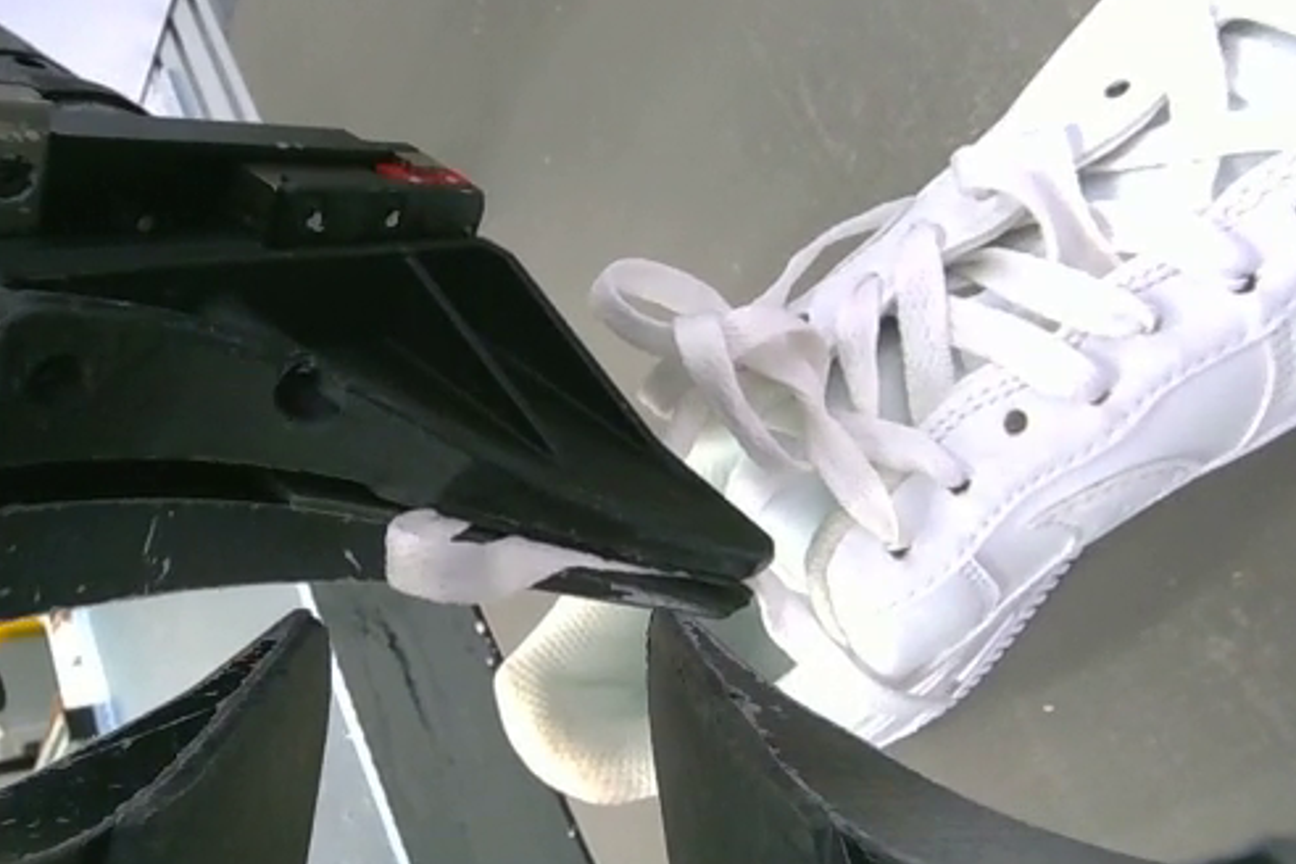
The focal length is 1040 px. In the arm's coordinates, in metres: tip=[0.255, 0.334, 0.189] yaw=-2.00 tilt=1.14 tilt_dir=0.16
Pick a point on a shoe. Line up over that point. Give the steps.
Shoe: at (1107, 306)
Where the gripper would land: (610, 613)
Gap right in the image: about 0.054 m
Gap up in the image: about 0.049 m
Image right, in the arm's axes = (cos(yaw), sin(yaw)) = (cos(-2.00), sin(-2.00)) = (-0.416, -0.909)
Image up, in the arm's axes = (-sin(yaw), cos(yaw)) = (0.909, -0.416)
Move = gap right * image right + gap up * image up = 0.054 * (-0.416, -0.909) + 0.049 * (0.909, -0.416) = (0.022, -0.069) m
Goal = tip + move = (0.255, 0.334) + (0.022, -0.069) = (0.277, 0.265) m
Distance to move = sqrt(0.022^2 + (-0.069)^2) = 0.072 m
Lined up to begin with (within 0.02 m)? 0.072 >= 0.02, so no
